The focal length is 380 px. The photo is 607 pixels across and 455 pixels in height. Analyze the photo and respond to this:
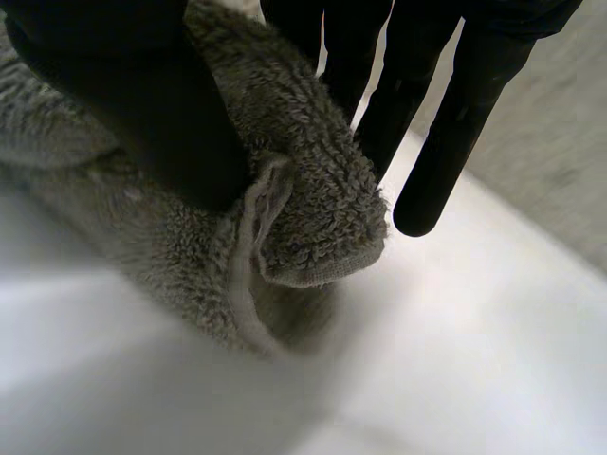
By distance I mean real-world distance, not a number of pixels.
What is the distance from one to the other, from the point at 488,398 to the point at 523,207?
43.6 centimetres

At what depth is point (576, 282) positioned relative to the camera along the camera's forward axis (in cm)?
38.9

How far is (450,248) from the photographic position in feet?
0.915

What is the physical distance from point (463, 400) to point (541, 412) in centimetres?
5.1

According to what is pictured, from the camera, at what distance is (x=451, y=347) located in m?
0.188

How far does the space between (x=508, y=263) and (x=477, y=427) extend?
0.648 ft

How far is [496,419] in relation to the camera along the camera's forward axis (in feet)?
0.545

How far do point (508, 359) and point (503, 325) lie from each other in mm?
29

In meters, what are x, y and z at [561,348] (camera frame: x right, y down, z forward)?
(0.173, 0.082, 0.245)

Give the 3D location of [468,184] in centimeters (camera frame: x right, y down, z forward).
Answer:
(23.2, -5.5, 51.5)

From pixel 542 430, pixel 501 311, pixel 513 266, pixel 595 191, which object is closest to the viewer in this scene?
pixel 542 430

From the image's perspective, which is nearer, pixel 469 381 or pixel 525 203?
pixel 469 381

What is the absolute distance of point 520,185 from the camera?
52.9 cm

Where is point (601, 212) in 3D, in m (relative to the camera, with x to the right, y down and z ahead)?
(0.388, -0.015, 0.476)

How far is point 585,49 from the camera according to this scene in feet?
1.519

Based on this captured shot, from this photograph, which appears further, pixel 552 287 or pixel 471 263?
pixel 552 287

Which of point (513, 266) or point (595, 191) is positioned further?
point (595, 191)

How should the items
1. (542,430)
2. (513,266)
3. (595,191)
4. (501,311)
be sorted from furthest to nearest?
(595,191)
(513,266)
(501,311)
(542,430)

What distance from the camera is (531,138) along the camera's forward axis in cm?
51.2

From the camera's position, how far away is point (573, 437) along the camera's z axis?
0.180m

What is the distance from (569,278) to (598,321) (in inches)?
2.93

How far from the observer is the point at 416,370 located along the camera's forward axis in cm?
16.7

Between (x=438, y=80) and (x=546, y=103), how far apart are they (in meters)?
0.154
